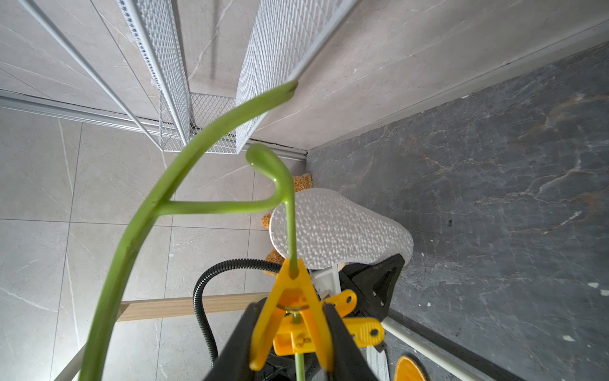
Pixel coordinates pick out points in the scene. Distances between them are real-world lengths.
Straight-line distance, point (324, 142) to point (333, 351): 63.4 centimetres.
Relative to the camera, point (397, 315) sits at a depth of 37.7 centimetres.
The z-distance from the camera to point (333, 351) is 7.2 centimetres.
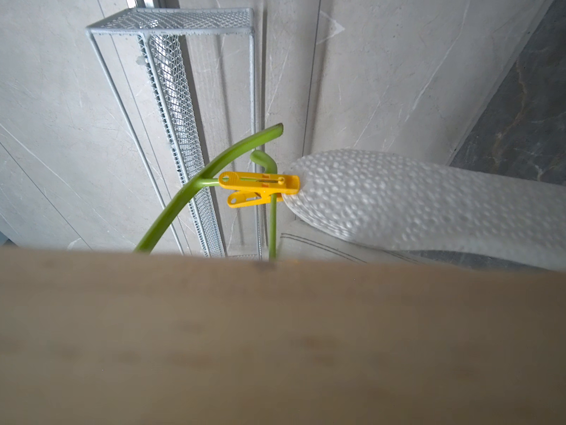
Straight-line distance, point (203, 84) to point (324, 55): 16.5 centimetres.
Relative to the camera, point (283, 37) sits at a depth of 28.9 centimetres.
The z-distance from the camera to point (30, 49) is 29.1 centimetres.
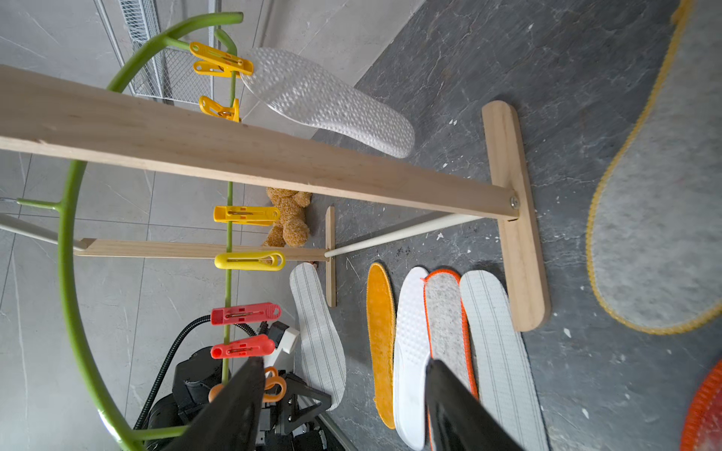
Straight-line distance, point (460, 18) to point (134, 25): 53.0 centimetres.
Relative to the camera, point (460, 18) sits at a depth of 33.9 centimetres.
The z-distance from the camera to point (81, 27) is 47.6 centimetres.
